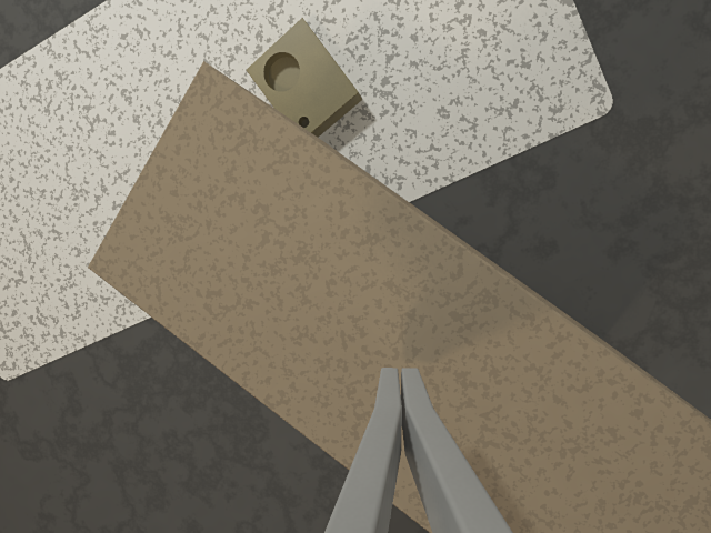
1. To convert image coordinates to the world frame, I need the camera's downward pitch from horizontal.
78 degrees
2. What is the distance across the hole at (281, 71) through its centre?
2.6 centimetres
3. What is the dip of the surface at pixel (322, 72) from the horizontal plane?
0 degrees
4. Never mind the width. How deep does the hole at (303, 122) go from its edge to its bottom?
0.8 centimetres
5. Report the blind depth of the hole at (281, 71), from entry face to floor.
1.0 centimetres
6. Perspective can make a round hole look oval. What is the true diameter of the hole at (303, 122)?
0.8 centimetres
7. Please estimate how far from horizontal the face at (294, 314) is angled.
0 degrees
